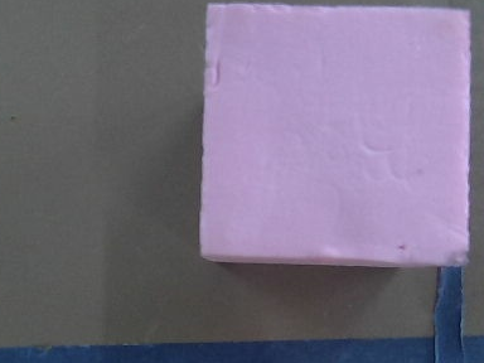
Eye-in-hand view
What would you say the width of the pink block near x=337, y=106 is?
approximately 0.061 m
